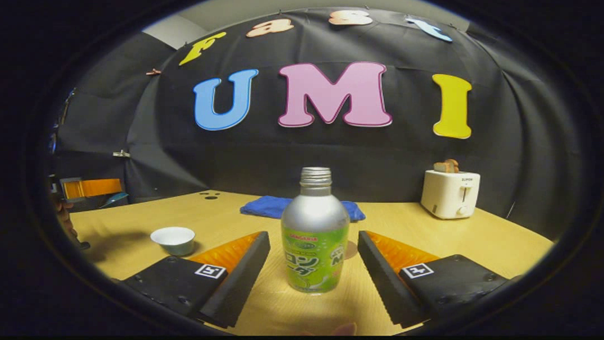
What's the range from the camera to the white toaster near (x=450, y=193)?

33.9 cm.

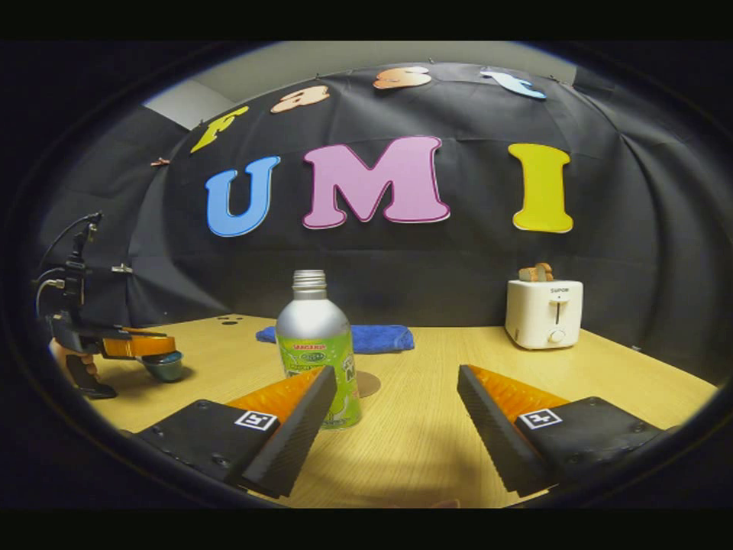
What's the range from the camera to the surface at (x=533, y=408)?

7.4 cm.

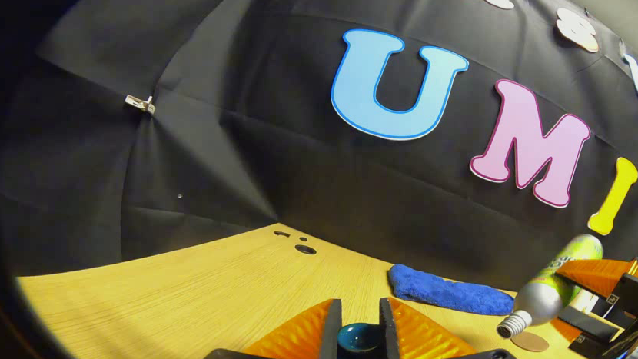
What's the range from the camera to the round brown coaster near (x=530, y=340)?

22.1 cm.

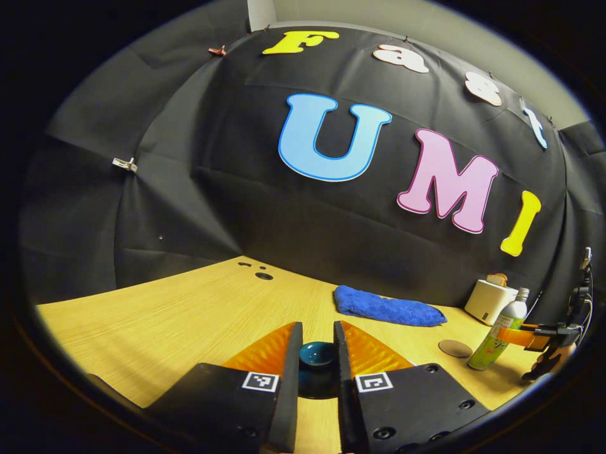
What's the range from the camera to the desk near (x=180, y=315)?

24.0 cm.

